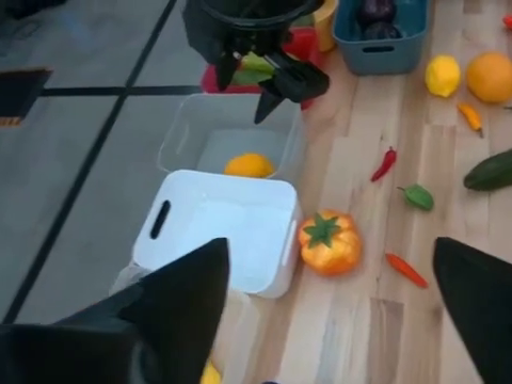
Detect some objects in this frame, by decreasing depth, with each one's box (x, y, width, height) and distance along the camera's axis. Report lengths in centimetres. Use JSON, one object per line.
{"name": "clear plastic container", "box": [158, 94, 148, 91], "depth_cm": 58.9}
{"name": "purple eggplant", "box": [363, 21, 39, 20], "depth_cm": 54.8}
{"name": "blue gray plastic bin", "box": [333, 0, 98, 76], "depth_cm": 53.1}
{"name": "white plastic bin", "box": [132, 171, 170, 128], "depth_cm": 50.1}
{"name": "yellow lemon", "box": [425, 55, 36, 42], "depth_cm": 49.4}
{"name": "yellow lemon", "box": [224, 153, 50, 25], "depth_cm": 49.2}
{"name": "small red chili pepper", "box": [371, 147, 26, 35], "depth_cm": 48.8}
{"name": "small orange chili pepper", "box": [458, 102, 25, 36], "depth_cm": 48.7}
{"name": "small green pepper", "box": [398, 185, 36, 26], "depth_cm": 44.2}
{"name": "white plastic bin", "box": [110, 265, 152, 119], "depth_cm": 43.6}
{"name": "small red chili pepper", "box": [386, 253, 43, 35], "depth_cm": 41.8}
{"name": "orange pumpkin", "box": [299, 209, 63, 67], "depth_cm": 39.8}

